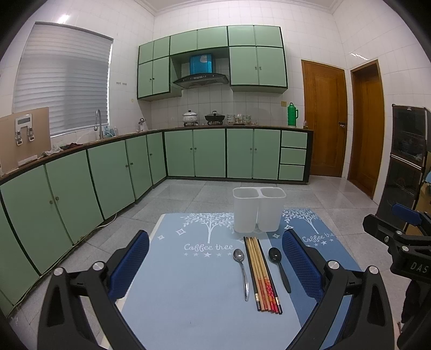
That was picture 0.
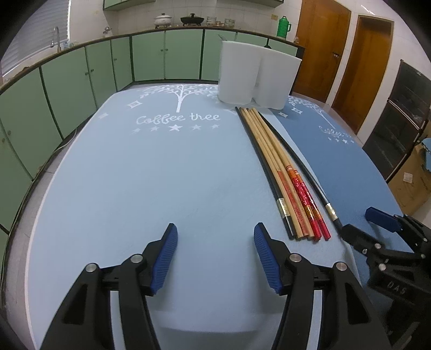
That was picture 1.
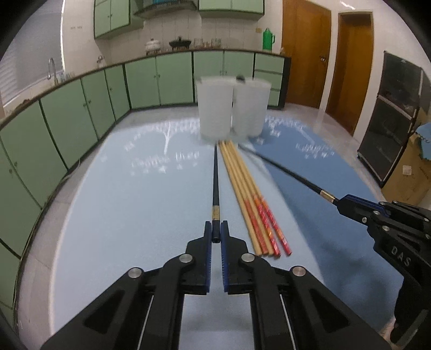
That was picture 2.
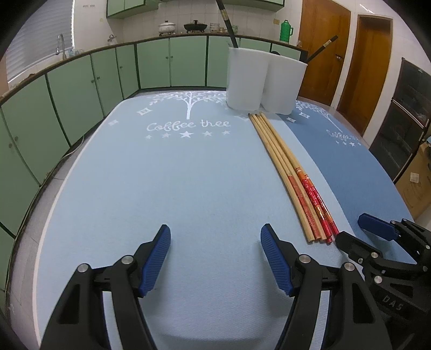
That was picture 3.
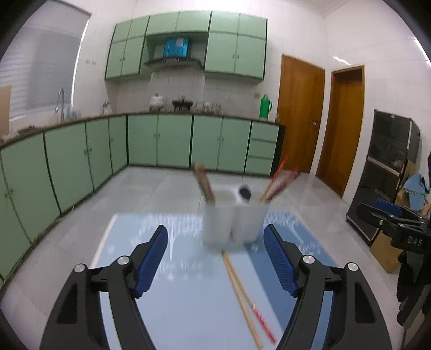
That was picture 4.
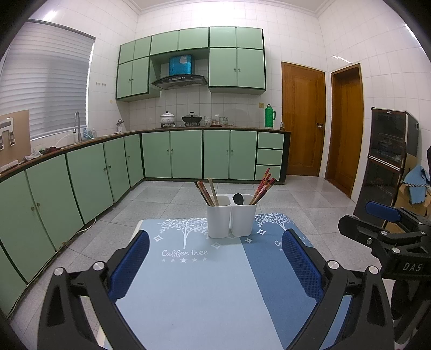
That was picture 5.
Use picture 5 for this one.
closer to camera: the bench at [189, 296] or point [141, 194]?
bench at [189, 296]
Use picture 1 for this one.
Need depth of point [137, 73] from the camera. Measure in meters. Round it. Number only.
1.7
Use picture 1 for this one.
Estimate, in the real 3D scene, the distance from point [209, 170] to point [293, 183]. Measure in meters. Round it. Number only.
0.1
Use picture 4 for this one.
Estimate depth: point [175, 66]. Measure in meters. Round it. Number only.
1.9
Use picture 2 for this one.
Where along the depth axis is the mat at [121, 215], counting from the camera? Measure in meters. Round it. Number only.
0.2
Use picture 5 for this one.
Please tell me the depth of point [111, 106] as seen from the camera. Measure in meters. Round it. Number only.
2.0
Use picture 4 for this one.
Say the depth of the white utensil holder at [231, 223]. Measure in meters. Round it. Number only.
0.4
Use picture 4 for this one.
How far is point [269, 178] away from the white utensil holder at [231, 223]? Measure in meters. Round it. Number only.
2.0
